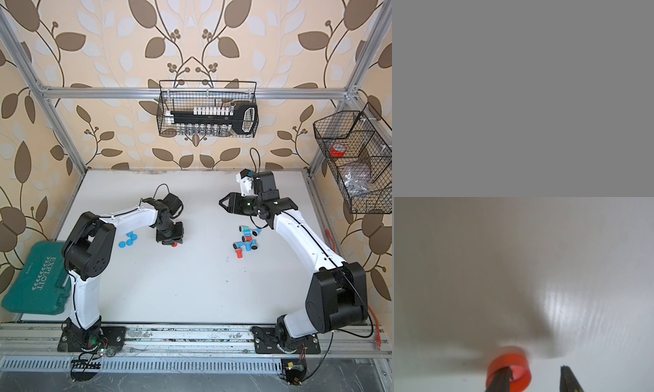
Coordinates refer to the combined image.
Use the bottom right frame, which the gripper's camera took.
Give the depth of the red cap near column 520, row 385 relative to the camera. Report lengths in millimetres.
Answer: 103 mm
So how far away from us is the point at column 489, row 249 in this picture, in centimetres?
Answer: 7 cm
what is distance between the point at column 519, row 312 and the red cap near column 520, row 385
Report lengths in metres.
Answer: 0.05 m
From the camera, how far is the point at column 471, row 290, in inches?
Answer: 3 in
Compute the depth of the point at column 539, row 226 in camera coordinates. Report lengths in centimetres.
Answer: 6 cm
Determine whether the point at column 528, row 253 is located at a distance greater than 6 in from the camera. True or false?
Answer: false
